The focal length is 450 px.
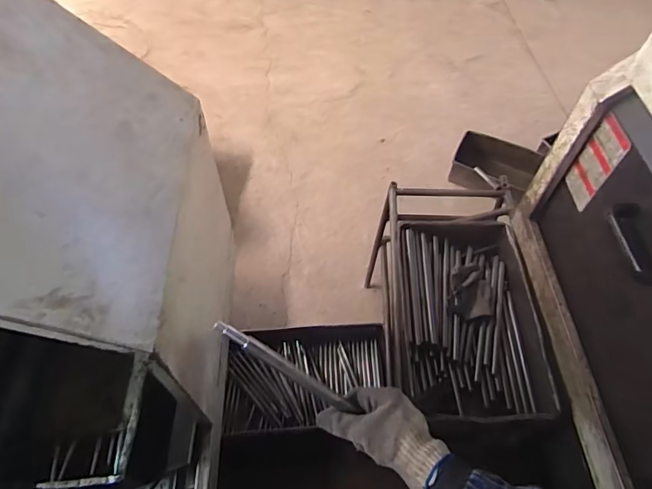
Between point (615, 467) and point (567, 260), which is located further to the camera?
point (567, 260)

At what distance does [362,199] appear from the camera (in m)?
2.17

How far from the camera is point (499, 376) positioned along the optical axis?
985 mm

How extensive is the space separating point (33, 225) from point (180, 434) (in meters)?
0.49

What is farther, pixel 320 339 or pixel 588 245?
pixel 320 339

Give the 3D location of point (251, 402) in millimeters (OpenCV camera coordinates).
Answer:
(-245, 525, 1576)

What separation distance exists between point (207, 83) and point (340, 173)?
1034 millimetres

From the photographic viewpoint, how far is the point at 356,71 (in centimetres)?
272.1

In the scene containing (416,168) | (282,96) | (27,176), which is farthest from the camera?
(282,96)

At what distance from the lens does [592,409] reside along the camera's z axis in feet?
2.63

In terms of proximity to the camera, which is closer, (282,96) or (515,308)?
(515,308)

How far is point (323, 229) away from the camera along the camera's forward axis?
2.12 meters

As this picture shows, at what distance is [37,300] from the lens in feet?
1.41

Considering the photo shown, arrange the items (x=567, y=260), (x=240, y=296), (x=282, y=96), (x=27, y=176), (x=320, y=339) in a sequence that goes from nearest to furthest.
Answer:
1. (x=27, y=176)
2. (x=567, y=260)
3. (x=320, y=339)
4. (x=240, y=296)
5. (x=282, y=96)

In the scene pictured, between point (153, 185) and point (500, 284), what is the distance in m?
0.85

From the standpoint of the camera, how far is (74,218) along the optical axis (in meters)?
0.49

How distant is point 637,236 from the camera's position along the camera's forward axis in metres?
0.69

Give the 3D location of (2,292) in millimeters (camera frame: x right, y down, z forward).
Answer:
(-276, 39, 413)

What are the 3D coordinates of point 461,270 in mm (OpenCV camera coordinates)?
(332, 60, 1074)

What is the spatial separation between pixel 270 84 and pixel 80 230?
2.44m

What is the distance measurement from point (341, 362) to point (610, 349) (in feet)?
3.19

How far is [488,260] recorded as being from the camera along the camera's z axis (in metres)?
1.14

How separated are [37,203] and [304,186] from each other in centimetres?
177.6
